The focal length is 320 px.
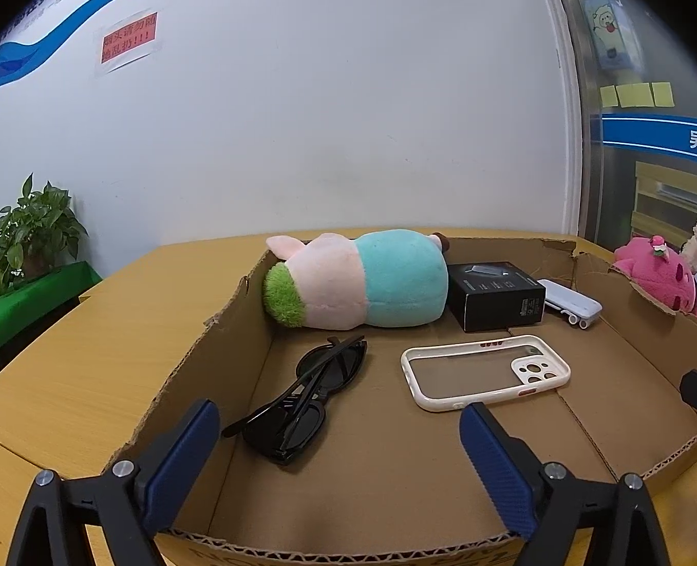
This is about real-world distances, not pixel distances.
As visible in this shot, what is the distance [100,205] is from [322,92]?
77.0 cm

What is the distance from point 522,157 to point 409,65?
409mm

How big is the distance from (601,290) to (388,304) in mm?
305

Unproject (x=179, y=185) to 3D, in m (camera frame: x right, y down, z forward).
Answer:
(-0.475, -0.289, 0.776)

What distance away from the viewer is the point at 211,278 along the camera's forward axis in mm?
516

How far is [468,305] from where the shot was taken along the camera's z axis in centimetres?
29.7

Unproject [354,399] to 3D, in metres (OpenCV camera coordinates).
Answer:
(0.005, 0.086, 0.223)

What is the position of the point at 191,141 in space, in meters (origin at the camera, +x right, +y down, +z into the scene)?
(-0.427, -0.402, 0.733)

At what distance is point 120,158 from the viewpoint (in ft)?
2.38

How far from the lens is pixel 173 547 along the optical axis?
54 mm

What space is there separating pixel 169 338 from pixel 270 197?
1.849 ft

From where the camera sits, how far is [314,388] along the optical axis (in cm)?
20.9

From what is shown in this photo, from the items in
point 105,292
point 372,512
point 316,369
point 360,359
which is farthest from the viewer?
point 105,292

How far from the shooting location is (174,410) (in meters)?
0.12

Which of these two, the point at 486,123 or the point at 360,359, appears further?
the point at 486,123

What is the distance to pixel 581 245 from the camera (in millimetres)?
720

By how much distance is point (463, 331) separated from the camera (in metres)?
0.31

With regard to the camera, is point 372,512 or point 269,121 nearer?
point 372,512

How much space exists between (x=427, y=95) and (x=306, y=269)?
2.296ft

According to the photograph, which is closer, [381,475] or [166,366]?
[381,475]

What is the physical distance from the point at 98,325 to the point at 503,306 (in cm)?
53.6

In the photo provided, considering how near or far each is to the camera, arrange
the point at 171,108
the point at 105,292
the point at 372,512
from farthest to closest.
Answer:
the point at 171,108
the point at 105,292
the point at 372,512

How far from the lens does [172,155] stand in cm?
74.2
